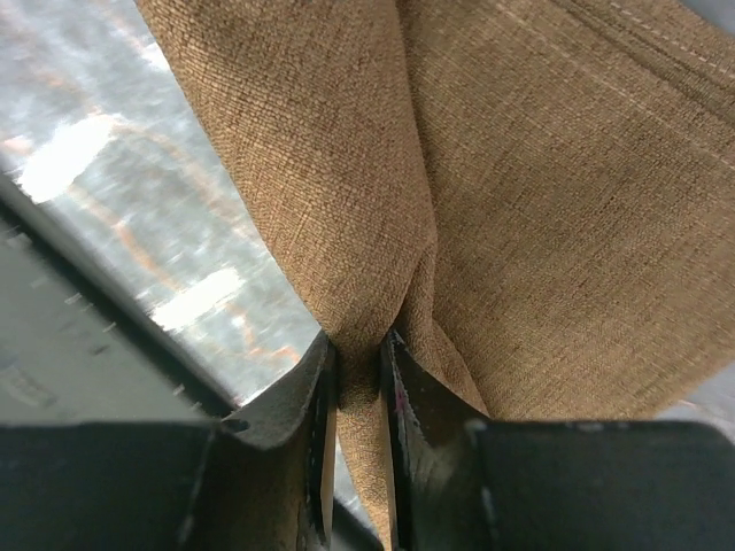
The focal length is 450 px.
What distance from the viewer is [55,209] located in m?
0.169

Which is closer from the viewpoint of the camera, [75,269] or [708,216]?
[708,216]

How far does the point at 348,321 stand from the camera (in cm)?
12.1

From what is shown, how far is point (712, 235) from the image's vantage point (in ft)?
0.461

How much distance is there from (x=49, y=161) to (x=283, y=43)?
0.380ft

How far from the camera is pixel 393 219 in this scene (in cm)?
11.4

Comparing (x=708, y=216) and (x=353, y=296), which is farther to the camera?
(x=708, y=216)

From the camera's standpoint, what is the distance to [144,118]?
14.6 cm

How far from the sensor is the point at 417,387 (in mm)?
95

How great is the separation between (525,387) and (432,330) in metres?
0.054

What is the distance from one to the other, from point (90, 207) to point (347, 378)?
11.8 centimetres

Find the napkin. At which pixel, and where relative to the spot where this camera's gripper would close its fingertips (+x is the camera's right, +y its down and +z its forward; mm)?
(540, 207), offset (57, -43, -7)

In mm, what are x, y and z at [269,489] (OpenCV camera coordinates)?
(-12, 26, 54)

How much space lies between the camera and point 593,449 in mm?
33

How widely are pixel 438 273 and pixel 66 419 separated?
204mm

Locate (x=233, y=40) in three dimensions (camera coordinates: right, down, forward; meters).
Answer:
(-0.027, -0.048, 0.091)

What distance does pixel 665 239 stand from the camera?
0.143 m

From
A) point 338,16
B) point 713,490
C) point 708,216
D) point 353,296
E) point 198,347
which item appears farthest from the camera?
point 198,347
